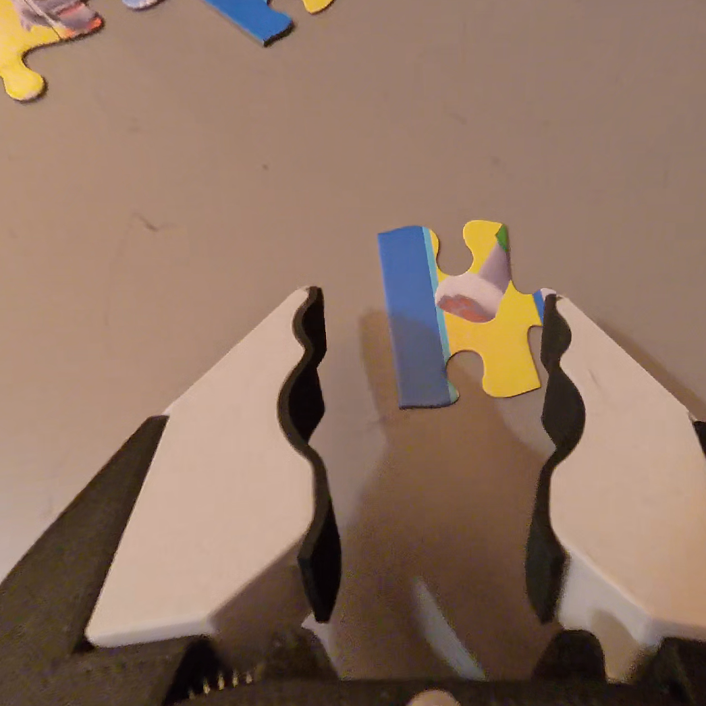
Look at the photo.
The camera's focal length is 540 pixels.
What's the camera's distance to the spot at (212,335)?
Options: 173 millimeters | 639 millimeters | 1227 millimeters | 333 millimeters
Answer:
173 millimeters
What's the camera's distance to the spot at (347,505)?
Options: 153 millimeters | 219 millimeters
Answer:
153 millimeters
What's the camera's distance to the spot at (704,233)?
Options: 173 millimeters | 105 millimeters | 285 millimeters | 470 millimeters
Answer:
173 millimeters
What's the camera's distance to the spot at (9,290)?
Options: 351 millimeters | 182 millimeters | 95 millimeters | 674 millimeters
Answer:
182 millimeters
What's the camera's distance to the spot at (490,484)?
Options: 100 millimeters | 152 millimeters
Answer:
152 millimeters
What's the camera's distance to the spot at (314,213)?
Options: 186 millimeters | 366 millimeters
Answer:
186 millimeters
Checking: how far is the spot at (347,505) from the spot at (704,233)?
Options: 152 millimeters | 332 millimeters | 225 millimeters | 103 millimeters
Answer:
152 millimeters
